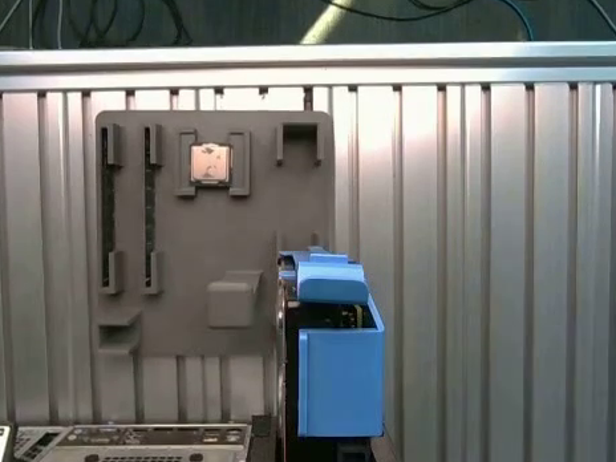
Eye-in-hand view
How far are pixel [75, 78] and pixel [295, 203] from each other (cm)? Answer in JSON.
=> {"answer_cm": 22.5}
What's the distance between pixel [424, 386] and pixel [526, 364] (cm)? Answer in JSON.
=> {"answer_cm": 9.5}
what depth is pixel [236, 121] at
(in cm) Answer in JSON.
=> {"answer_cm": 45.6}
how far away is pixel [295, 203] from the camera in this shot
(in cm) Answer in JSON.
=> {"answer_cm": 46.2}
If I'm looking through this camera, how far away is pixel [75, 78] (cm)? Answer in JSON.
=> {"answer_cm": 45.7}
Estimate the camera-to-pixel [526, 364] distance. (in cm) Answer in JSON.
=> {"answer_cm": 48.1}
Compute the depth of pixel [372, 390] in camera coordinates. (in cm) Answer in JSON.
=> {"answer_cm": 11.8}
